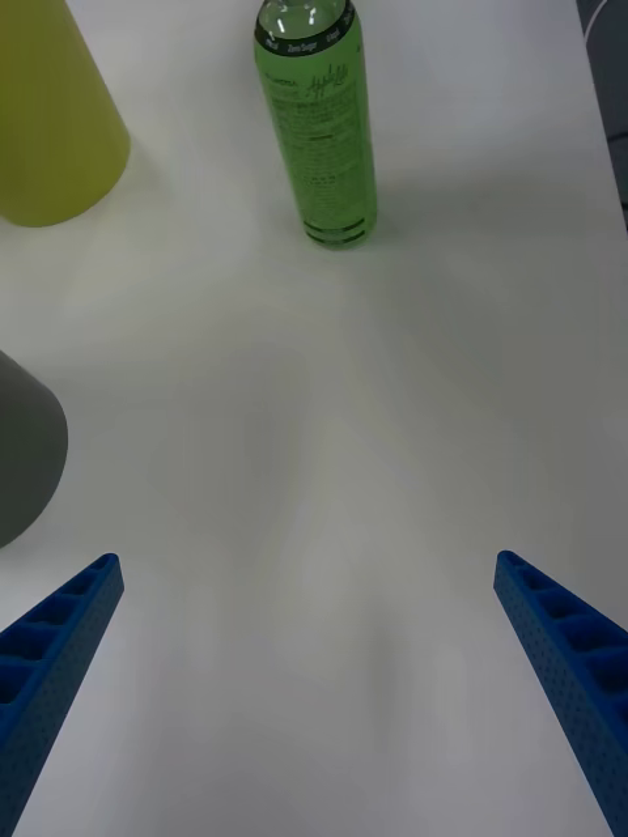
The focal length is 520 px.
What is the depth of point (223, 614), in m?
0.332
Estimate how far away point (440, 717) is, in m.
0.288
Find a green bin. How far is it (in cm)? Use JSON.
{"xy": [52, 119], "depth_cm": 41.6}
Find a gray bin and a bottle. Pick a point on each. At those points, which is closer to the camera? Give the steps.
Gray bin: pixel (25, 451), depth ~ 35.7 cm
Bottle: pixel (319, 124), depth ~ 30.8 cm
Comparison: 30.8 < 35.7
Closer to the camera: bottle
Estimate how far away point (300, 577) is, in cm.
33.0
